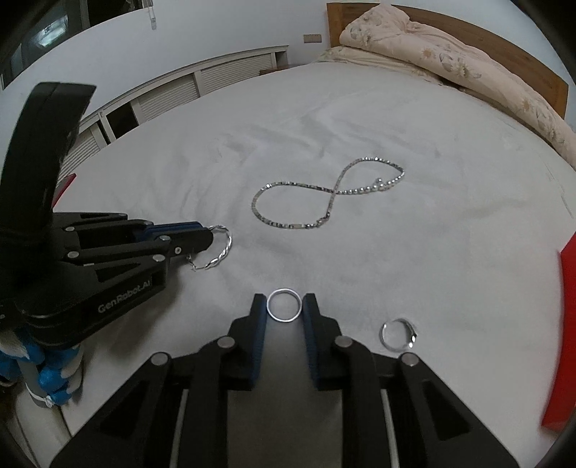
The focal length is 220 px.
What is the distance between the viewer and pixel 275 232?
0.525 feet

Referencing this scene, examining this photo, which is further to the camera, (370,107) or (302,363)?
(370,107)

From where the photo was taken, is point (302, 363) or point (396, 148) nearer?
point (302, 363)

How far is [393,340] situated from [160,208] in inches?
8.88

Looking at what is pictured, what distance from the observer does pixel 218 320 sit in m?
0.122

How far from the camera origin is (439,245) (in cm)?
13.4

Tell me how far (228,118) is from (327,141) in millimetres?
212

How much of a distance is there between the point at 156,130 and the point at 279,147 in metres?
0.372

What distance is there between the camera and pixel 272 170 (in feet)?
0.691

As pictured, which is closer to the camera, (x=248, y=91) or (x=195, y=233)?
(x=195, y=233)

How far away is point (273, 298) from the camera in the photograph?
0.128 m

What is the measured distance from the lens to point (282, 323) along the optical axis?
0.385ft

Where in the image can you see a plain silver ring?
(283, 305)

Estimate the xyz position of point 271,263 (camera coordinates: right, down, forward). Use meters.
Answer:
(-0.009, 0.013, 0.144)

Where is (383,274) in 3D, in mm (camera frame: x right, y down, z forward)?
(61, 20, 128)

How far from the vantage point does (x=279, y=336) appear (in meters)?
0.113

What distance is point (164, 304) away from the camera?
13.1cm

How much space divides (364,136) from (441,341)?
24.6 centimetres
